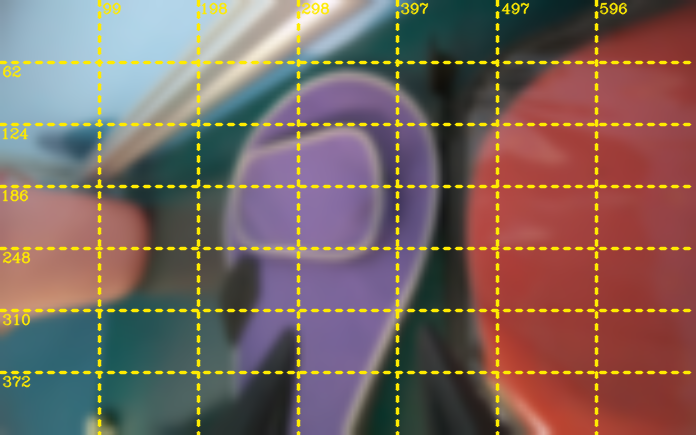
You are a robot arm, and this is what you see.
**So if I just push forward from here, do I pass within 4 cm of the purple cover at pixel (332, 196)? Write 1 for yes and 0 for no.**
1

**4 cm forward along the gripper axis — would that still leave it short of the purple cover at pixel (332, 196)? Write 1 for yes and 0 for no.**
1

